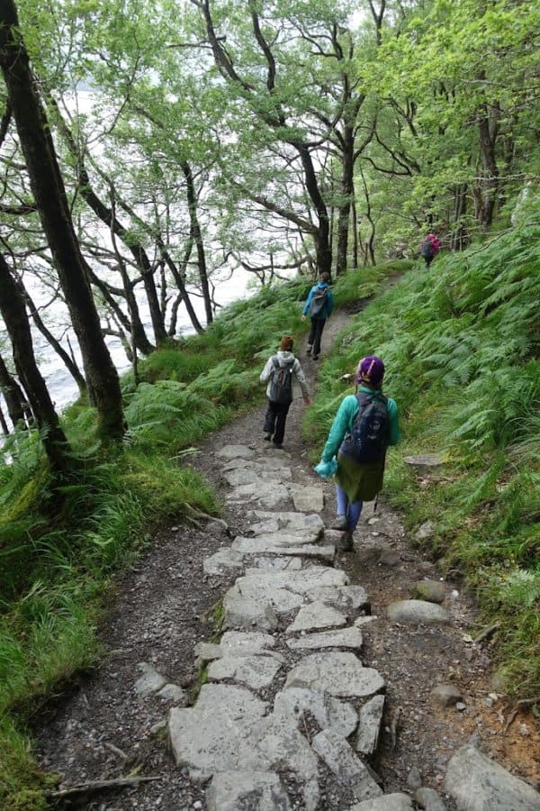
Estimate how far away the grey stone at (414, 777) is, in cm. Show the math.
Endpoints: (411, 767), (417, 790)
Actual span ≈ 12.1 cm
Span in the image = √((417 - 411)² + (790 - 767)²) = 24 px
Focal length ≈ 440 px
Depth = focal length · actual span / span in the image = 440 · 12.1 / 24 = 221.8 cm
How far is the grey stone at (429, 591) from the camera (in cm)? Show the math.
Endpoints: (415, 591), (447, 591)
Actual span ≈ 27.4 cm
Span in the image = 447 - 415 = 32 px
Depth = focal length · actual span / span in the image = 440 · 27.4 / 32 = 376.8 cm
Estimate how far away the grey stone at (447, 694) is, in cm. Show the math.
Endpoints: (431, 695), (461, 695)
Actual span ≈ 19.5 cm
Span in the image = 461 - 431 = 30 px
Depth = focal length · actual span / span in the image = 440 · 19.5 / 30 = 286.0 cm
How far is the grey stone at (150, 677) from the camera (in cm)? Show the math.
Endpoints: (144, 662), (144, 697)
Actual span ≈ 23.9 cm
Span in the image = 697 - 662 = 35 px
Depth = focal length · actual span / span in the image = 440 · 23.9 / 35 = 300.5 cm
